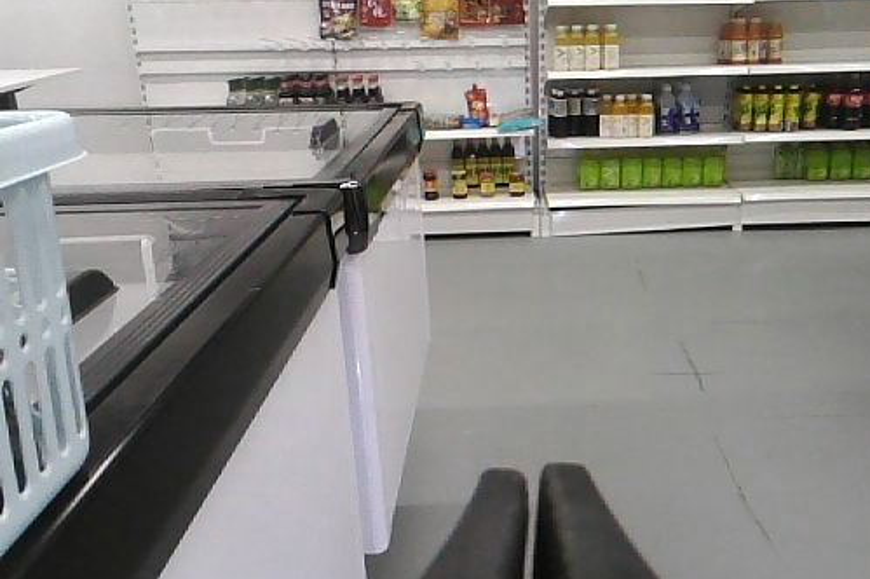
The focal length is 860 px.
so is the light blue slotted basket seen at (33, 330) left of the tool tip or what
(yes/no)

Yes

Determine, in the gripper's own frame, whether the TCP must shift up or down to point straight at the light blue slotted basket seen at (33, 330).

down

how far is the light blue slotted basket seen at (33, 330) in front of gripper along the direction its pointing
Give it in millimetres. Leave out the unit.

216

